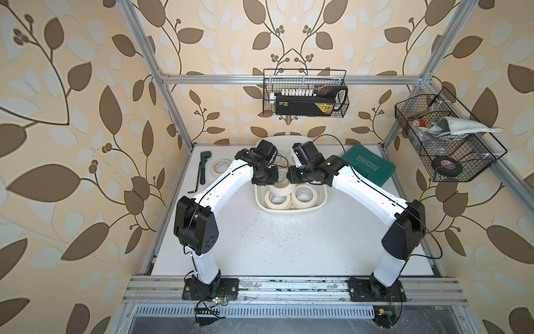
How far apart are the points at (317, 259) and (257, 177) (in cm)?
43.3
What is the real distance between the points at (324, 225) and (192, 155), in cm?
83.7
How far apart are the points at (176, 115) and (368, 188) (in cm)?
99.4
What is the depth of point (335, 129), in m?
1.181
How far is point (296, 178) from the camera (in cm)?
74.2
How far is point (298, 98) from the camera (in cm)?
85.5
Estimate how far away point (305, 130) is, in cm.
119.6
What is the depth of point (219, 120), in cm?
113.0
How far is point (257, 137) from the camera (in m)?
1.225
